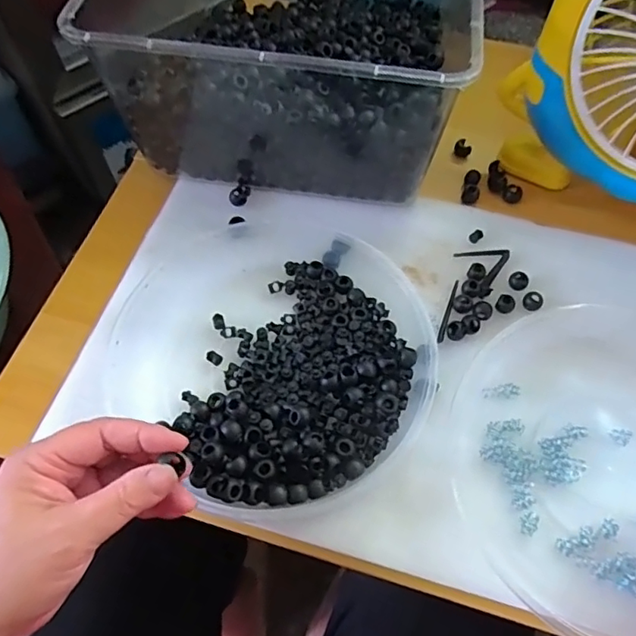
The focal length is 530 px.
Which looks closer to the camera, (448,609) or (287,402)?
(287,402)

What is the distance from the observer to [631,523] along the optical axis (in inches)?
13.83

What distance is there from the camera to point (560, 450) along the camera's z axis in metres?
0.38

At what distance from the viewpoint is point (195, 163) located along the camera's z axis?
0.50 m

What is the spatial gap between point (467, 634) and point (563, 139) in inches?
17.35

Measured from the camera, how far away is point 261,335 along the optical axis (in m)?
0.42

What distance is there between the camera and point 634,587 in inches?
13.03

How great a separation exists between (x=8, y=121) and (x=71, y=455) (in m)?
1.04

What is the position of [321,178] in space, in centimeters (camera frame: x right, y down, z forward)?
(0.4, -12.5, 48.6)

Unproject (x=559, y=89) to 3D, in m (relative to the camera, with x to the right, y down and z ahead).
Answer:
(0.211, -0.199, 0.468)

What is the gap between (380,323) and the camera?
42.0 centimetres

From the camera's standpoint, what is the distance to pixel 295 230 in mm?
470

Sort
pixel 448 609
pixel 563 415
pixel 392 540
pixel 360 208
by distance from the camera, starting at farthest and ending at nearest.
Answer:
1. pixel 360 208
2. pixel 448 609
3. pixel 563 415
4. pixel 392 540

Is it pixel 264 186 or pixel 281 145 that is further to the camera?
pixel 264 186

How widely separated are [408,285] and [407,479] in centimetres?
16.2

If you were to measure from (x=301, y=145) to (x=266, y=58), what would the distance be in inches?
3.29

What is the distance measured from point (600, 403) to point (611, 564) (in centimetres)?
11.3

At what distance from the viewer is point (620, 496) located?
0.36 meters

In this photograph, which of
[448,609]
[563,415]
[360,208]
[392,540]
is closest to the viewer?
[392,540]

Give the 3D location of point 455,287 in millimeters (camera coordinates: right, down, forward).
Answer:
(115, -25, 446)

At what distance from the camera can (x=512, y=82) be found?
508mm

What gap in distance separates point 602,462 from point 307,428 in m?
0.21
